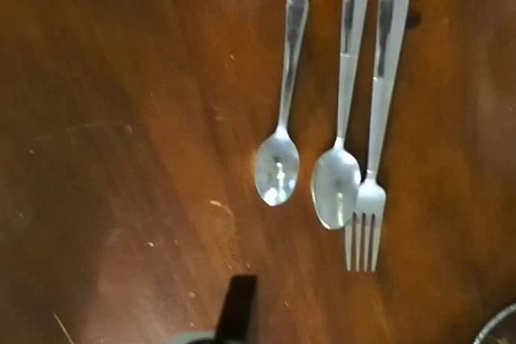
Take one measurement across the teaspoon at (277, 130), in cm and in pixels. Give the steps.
Actual span ~ 13.8 cm
Edge pixels: (273, 206), (286, 1)
Span in the image = sqrt((286 - 273)**2 + (206 - 1)**2) = 205 px
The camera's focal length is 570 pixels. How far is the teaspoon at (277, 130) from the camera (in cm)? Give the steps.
Depth = focal length * actual span / span in the image = 570 * 13.8 / 205 = 38.4 cm
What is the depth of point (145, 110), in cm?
38.0
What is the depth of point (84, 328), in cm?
44.8
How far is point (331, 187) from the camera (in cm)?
40.4
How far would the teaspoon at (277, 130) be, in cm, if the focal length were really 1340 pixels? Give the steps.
Depth = focal length * actual span / span in the image = 1340 * 13.8 / 205 = 90.2 cm
